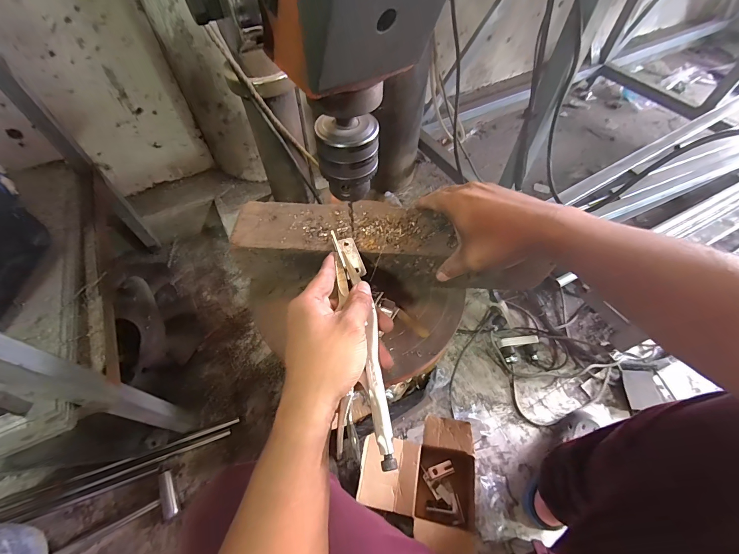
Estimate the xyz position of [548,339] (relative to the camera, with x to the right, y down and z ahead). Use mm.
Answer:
(543, 189, 975)

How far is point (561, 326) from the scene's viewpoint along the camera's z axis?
1.025m

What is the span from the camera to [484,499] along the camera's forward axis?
744mm

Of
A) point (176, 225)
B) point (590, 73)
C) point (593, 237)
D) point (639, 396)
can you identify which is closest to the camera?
point (593, 237)

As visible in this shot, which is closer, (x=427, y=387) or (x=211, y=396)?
(x=427, y=387)

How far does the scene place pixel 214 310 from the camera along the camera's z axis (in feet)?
3.366

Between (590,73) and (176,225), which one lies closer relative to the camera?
(176,225)

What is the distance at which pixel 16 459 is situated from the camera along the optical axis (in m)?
0.799

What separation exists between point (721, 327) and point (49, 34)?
129.3cm

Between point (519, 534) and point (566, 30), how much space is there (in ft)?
3.568

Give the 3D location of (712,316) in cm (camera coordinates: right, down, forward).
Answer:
(27.2, 3.2, 25.4)

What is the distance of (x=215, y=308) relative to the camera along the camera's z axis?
1.034 m

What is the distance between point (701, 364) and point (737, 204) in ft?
4.099

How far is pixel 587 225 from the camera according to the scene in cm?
29.0

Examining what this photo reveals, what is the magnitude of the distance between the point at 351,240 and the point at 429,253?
3.95 inches

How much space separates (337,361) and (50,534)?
98.8 centimetres

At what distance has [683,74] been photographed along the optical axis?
6.199 feet

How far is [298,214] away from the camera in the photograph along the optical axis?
1.413 ft

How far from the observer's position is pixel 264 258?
42.2 centimetres

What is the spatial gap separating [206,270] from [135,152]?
431 mm

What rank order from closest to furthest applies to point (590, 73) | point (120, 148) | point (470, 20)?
point (120, 148)
point (470, 20)
point (590, 73)

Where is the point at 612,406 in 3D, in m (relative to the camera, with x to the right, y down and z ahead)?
(0.664, 0.355, 0.878)

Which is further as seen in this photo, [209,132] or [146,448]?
[209,132]
